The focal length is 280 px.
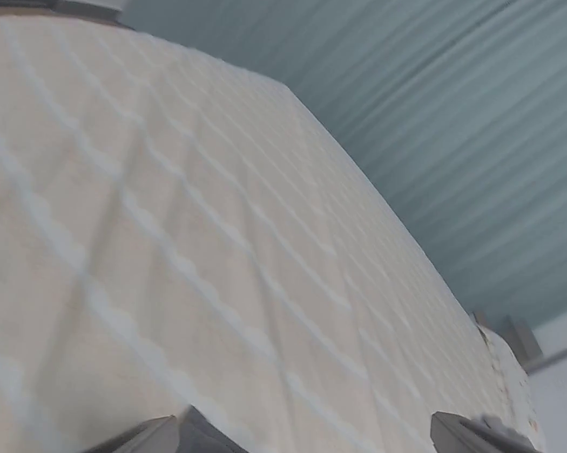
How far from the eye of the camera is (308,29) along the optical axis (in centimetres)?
126.7

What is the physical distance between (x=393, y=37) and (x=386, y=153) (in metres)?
0.553

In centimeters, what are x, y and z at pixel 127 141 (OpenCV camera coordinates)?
(-16.3, -9.5, 27.8)

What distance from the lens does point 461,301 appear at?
146.9cm

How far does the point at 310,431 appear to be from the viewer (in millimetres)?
201

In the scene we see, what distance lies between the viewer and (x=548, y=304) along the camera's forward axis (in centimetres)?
126.1

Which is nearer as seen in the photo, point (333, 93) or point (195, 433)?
point (195, 433)

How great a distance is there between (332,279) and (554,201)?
1.502m

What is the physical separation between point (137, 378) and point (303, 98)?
1.452 metres

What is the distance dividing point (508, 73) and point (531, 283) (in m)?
1.162

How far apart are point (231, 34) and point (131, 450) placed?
5.815 ft

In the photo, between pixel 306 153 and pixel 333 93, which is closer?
pixel 306 153

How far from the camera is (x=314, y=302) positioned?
326 millimetres

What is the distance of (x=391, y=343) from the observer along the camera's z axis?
1.314 ft

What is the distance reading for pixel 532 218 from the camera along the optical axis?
1.161m

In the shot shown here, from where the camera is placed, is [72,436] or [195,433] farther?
[195,433]

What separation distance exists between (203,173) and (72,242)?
0.608 ft

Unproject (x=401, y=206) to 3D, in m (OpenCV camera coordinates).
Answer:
(0.603, -0.119, 1.391)

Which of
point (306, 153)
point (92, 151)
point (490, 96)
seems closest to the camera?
point (92, 151)

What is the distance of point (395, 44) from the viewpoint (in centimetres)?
115.2

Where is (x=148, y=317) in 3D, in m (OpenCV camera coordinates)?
(-0.097, 0.061, 0.180)

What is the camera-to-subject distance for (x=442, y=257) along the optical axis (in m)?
1.411

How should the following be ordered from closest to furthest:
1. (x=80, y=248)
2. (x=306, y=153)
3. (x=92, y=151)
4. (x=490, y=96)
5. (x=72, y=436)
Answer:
(x=72, y=436)
(x=80, y=248)
(x=92, y=151)
(x=306, y=153)
(x=490, y=96)
